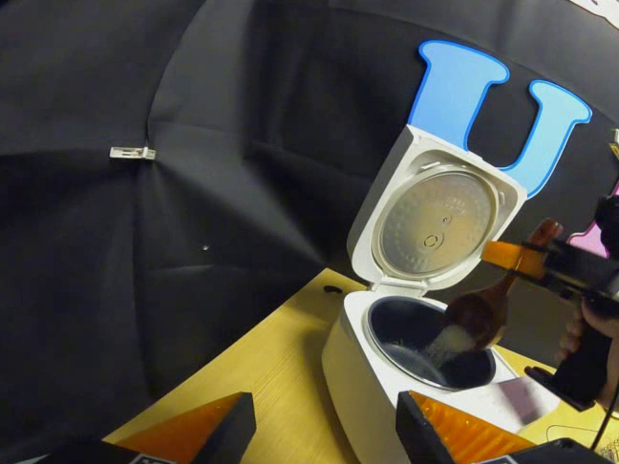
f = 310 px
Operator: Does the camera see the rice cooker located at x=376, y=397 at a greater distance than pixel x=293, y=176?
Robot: No
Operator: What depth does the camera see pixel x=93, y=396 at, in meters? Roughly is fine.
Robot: ~0.52 meters
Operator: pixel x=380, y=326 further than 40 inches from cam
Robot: No
